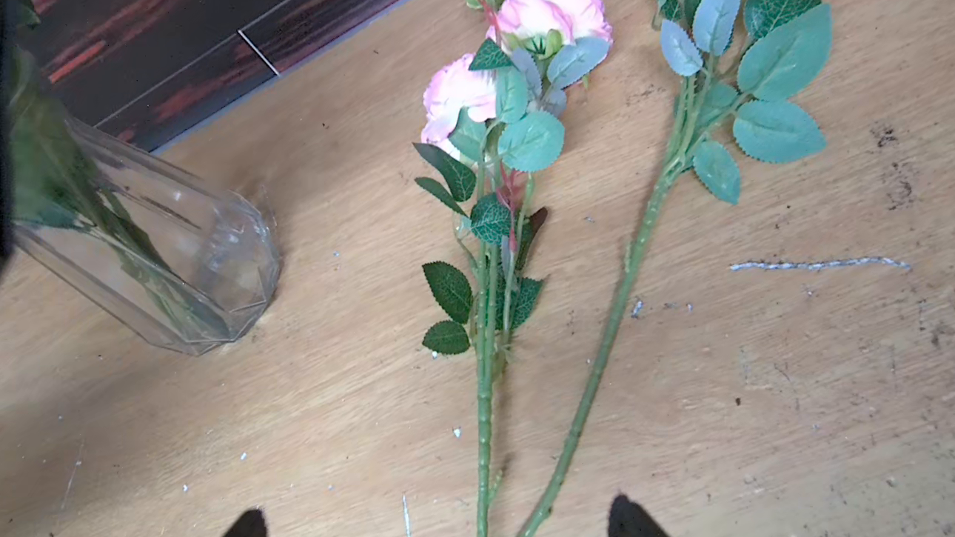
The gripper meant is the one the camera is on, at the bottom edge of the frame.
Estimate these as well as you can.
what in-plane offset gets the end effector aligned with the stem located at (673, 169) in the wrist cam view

Right 12.4 centimeters, up 0.9 centimeters.

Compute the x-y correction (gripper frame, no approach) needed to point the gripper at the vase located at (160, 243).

Left 16.7 centimeters, down 4.5 centimeters.

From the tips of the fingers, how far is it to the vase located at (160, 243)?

Roughly 27.4 centimeters.

